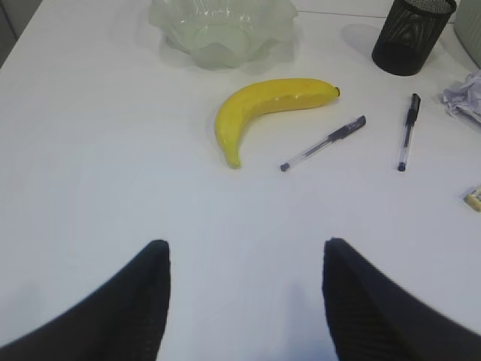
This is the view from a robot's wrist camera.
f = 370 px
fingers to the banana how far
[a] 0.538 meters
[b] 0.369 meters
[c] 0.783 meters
[b] 0.369 meters
